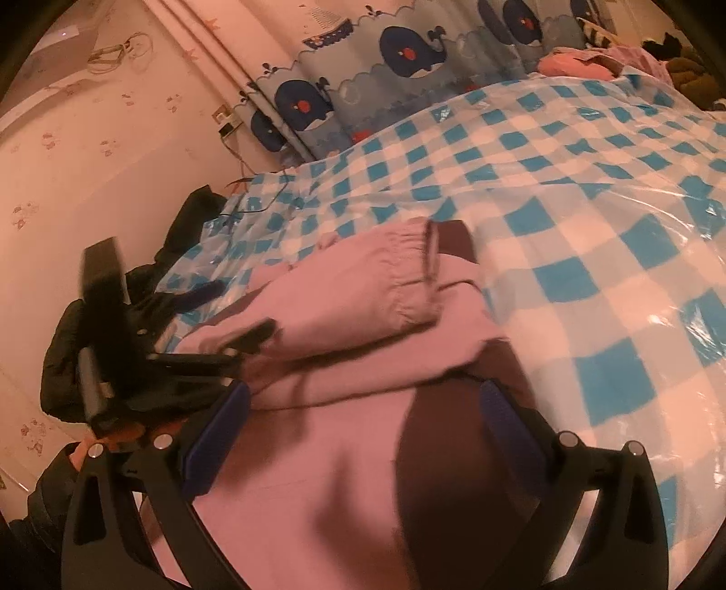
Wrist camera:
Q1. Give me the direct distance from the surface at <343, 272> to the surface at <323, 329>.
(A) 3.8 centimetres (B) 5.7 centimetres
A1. (B) 5.7 centimetres

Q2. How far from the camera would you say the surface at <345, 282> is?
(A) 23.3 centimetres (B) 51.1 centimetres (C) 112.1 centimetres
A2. (A) 23.3 centimetres

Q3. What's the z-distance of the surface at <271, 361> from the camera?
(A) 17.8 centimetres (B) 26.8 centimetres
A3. (B) 26.8 centimetres

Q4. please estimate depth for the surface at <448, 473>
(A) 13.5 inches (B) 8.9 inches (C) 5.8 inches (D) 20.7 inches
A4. (C) 5.8 inches

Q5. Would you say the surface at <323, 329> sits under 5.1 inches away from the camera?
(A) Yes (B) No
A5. (B) No

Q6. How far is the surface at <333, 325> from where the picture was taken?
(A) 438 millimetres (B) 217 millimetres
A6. (B) 217 millimetres

